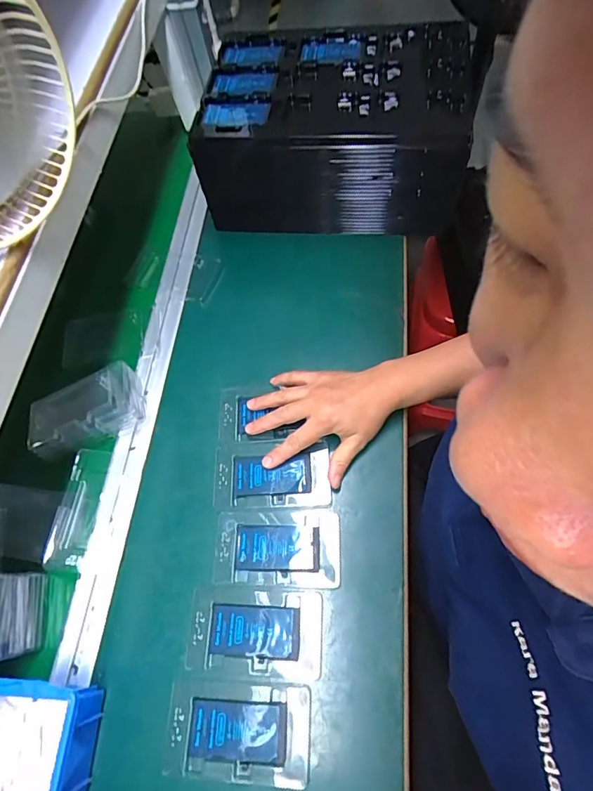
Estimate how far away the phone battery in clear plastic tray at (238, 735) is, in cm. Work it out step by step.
Endpoints: (167, 735), (310, 735)
Physical size ~ 12.9 cm
Size in pixels = 310 - 167 = 143 px
Focal length ~ 450 px
Depth = focal length * physical size / size in pixels = 450 * 12.9 / 143 = 40.6 cm
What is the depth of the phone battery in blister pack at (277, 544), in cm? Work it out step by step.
Endpoints: (215, 549), (340, 549)
Physical size ~ 13.0 cm
Size in pixels = 340 - 215 = 125 px
Depth = focal length * physical size / size in pixels = 450 * 13.0 / 125 = 46.8 cm
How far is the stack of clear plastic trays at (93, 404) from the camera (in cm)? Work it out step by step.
Endpoints: (27, 443), (141, 386)
Physical size ~ 15.3 cm
Size in pixels = sqrt((141 - 27)**2 + (443 - 386)**2) = 127 px
Depth = focal length * physical size / size in pixels = 450 * 15.3 / 127 = 54.2 cm
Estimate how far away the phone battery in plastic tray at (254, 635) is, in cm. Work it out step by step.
Endpoints: (188, 636), (322, 636)
Physical size ~ 12.9 cm
Size in pixels = 322 - 188 = 134 px
Depth = focal length * physical size / size in pixels = 450 * 12.9 / 134 = 43.3 cm
